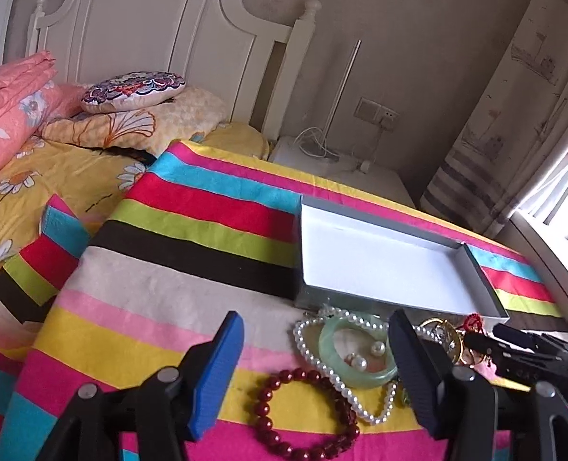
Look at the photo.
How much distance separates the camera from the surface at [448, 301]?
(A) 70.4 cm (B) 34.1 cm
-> (B) 34.1 cm
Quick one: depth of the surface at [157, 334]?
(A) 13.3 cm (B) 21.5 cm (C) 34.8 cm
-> (B) 21.5 cm
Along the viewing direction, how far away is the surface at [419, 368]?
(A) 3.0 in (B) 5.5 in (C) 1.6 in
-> (A) 3.0 in
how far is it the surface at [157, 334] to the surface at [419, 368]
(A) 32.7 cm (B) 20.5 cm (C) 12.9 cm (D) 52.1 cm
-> (B) 20.5 cm
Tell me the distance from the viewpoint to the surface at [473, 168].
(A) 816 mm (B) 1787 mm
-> (A) 816 mm
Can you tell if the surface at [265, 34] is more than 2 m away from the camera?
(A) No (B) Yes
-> (A) No
